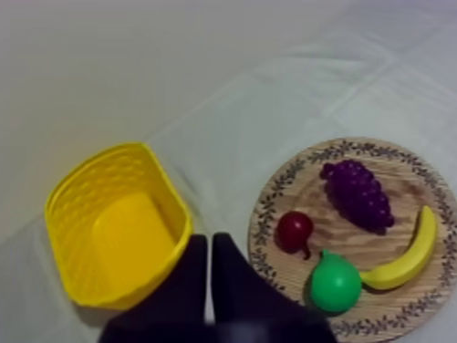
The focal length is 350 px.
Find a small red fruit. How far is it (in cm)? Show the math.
Pixel: (294, 230)
Endpoints: (290, 253), (297, 211)
Apparent size = sqrt((297 - 290)**2 + (253 - 211)**2) = 43 px
True size ~ 5.9 cm
Distance from the camera = focal length * true size / apparent size = 350 * 5.9 / 43 = 48.0 cm
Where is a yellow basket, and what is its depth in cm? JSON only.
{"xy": [67, 228], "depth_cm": 52.6}
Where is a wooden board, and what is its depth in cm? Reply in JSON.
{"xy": [418, 178], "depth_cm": 47.3}
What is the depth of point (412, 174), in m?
0.479
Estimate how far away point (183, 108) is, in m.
0.693
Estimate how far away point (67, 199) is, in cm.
54.3
